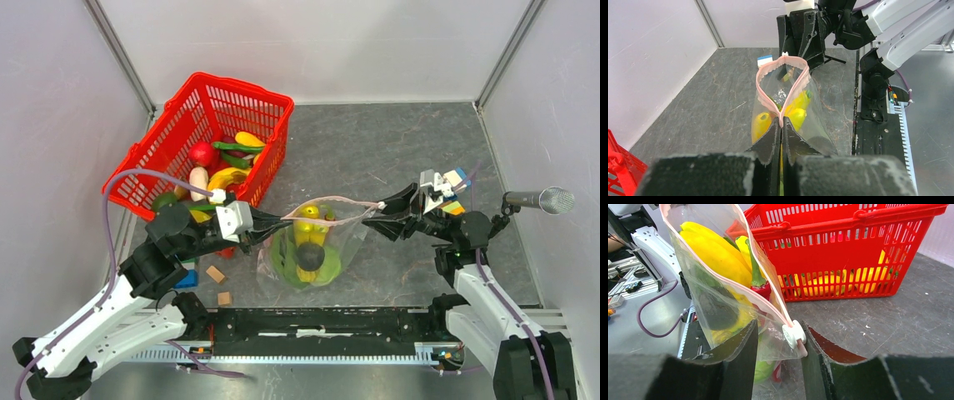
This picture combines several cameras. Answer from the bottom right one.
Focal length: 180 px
Looking at the white slider at (793, 334) and pixel (780, 250), what sits nearer the lens is the white slider at (793, 334).
Looking through the camera, pixel (892, 260) is about 0.397 meters away.
The range from the camera to pixel (627, 300) is 0.764 meters.
The distance between the lens and pixel (663, 324) is 0.586 meters.
